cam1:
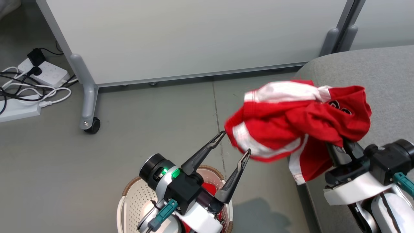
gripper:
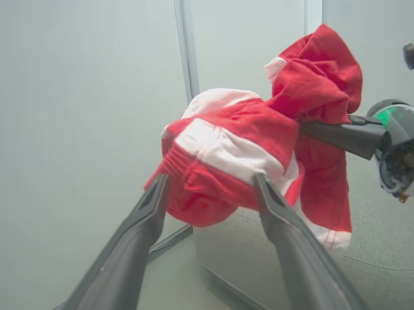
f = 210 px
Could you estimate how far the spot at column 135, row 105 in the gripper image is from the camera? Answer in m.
0.683 m
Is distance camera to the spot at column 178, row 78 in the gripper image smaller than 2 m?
yep
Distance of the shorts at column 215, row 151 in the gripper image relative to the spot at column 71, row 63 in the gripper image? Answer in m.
0.606 m
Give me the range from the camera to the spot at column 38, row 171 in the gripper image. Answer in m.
0.530 m
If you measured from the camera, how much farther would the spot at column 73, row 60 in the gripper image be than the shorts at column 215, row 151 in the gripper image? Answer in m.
0.437 m
